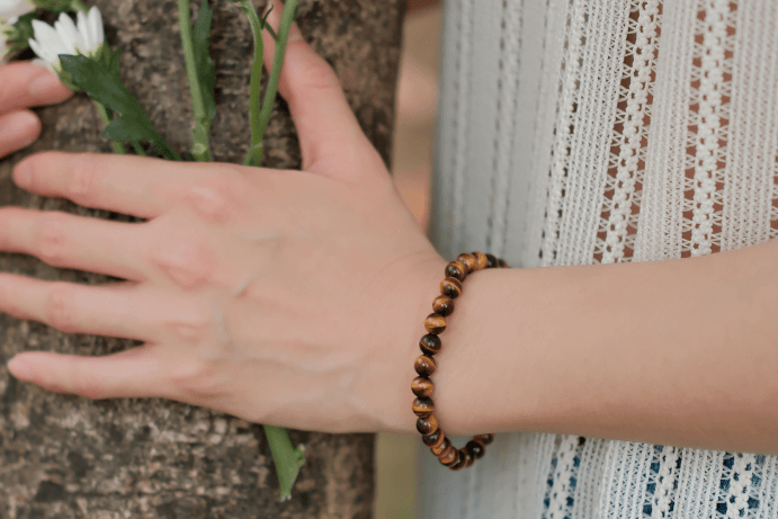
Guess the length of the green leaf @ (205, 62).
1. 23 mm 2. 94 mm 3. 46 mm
3.
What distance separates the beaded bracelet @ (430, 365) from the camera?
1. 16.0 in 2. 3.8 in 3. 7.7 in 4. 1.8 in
1.
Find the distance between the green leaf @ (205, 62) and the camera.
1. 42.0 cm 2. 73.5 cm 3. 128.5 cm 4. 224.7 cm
1.
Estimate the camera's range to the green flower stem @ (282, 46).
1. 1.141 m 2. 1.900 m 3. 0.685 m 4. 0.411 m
4.
